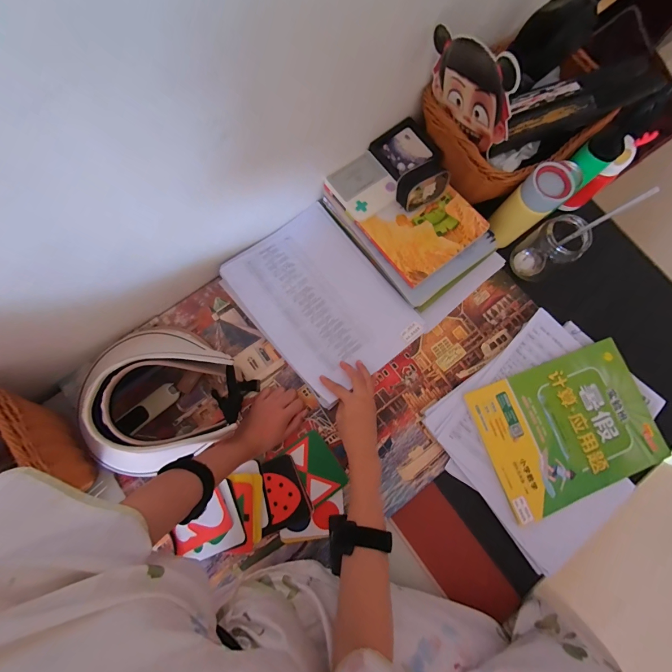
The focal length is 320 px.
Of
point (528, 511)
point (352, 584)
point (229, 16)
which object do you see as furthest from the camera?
point (528, 511)

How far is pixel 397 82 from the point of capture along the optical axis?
472 mm

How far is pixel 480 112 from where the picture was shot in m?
0.448

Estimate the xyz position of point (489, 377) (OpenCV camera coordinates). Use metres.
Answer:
(0.256, 0.069, 0.540)

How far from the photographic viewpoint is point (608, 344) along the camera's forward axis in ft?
1.811

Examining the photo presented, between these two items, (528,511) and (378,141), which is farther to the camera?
(378,141)

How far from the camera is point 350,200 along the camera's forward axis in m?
0.533

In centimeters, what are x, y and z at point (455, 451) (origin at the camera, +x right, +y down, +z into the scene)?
(18.8, 18.2, 51.0)

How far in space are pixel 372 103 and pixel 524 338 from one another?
1.468 feet

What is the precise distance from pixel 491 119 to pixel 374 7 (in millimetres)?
194

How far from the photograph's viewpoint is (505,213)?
54.8 centimetres

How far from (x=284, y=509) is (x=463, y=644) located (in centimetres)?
28.5

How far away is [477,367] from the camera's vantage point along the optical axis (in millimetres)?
559

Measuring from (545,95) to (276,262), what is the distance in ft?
1.604

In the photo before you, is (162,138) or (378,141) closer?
(162,138)

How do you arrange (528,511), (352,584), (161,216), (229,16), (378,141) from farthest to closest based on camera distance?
1. (378,141)
2. (528,511)
3. (161,216)
4. (352,584)
5. (229,16)

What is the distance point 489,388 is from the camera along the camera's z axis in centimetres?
52.9

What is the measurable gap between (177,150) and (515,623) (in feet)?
2.519

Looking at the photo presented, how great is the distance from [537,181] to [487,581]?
1.965ft

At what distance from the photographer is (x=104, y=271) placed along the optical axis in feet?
1.391

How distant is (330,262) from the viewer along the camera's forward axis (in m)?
0.569

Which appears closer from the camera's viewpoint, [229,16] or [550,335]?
[229,16]

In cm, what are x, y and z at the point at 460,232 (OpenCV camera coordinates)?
(20.6, -17.1, 53.7)
